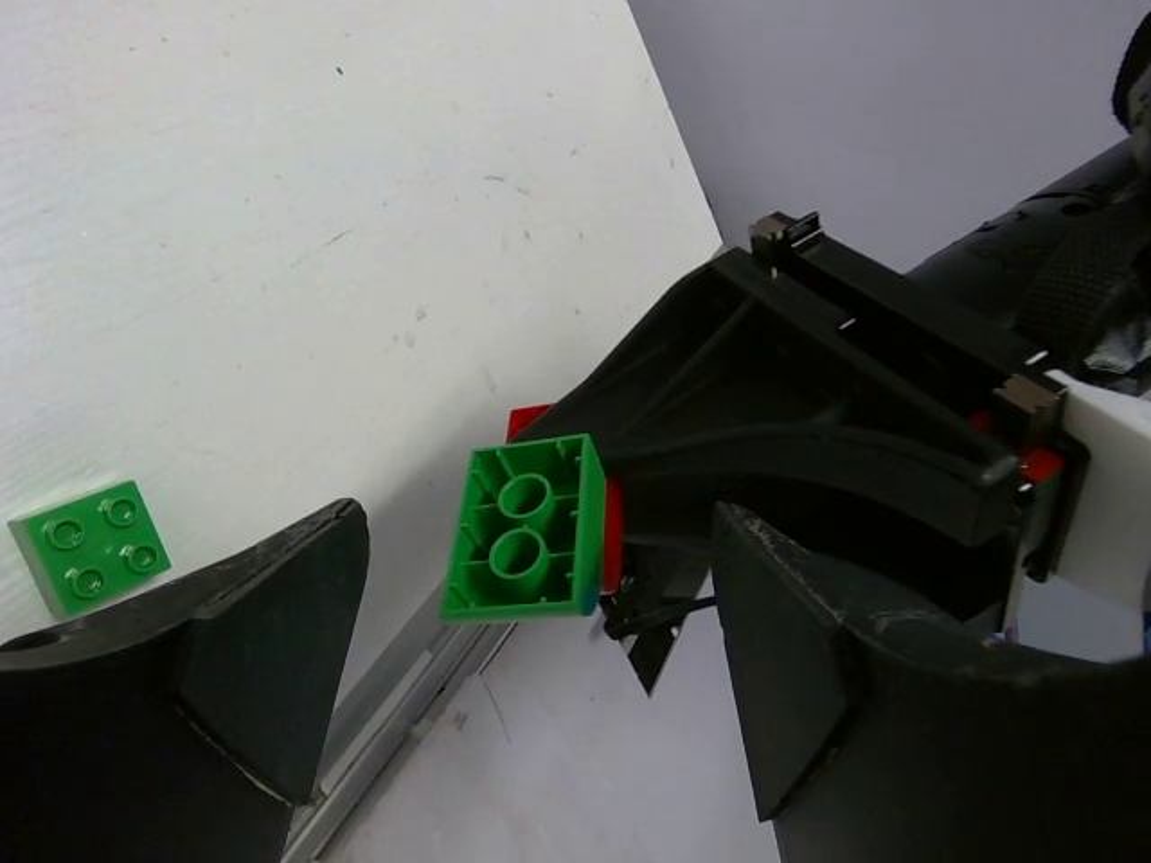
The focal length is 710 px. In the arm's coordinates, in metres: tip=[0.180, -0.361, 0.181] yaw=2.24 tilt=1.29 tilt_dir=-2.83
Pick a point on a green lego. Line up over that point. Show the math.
Green lego: pixel (529, 534)
Where the gripper would land: (452, 525)
Offset right in the image ~ 0.007 m
Offset up in the image ~ -0.003 m
Image right, in the arm's axes = (cos(yaw), sin(yaw)) = (cos(2.24), sin(2.24)) = (-0.620, 0.784)
Image up, in the arm's axes = (-sin(yaw), cos(yaw)) = (-0.784, -0.620)
Move = offset right * image right + offset up * image up = 0.007 * (-0.620, 0.784) + (-0.003) * (-0.784, -0.620) = (-0.002, 0.007) m
New position = tip + move = (0.180, -0.361) + (-0.002, 0.007) = (0.178, -0.354) m
Distance to move = sqrt((-0.002)**2 + 0.007**2) = 0.007 m
Lined up to begin with (within 0.02 m)? 0.007 < 0.02, so yes
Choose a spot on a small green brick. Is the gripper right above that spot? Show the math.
Small green brick: pixel (94, 547)
Where the gripper would land: (452, 525)
Offset right in the image ~ -0.036 m
Offset up in the image ~ -0.002 m
Image right, in the arm's axes = (cos(yaw), sin(yaw)) = (cos(2.24), sin(2.24)) = (-0.620, 0.784)
Image up, in the arm's axes = (-sin(yaw), cos(yaw)) = (-0.784, -0.620)
Move = offset right * image right + offset up * image up = -0.036 * (-0.620, 0.784) + (-0.002) * (-0.784, -0.620) = (0.024, -0.027) m
New position = tip + move = (0.180, -0.361) + (0.024, -0.027) = (0.204, -0.388) m
Distance to move = sqrt(0.024**2 + (-0.027)**2) = 0.036 m
Lined up (within 0.02 m)? 0.036 >= 0.02, so no
